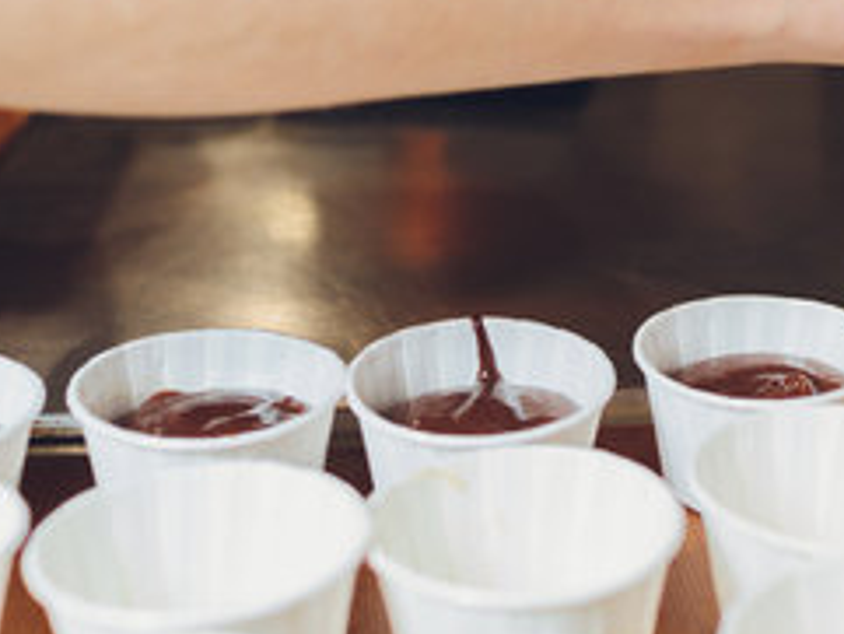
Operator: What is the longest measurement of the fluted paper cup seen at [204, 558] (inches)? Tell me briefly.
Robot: I'd put the fluted paper cup seen at [204, 558] at 2.8 in.
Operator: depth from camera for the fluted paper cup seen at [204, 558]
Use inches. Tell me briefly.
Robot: The fluted paper cup seen at [204, 558] sits about 23.1 in away.
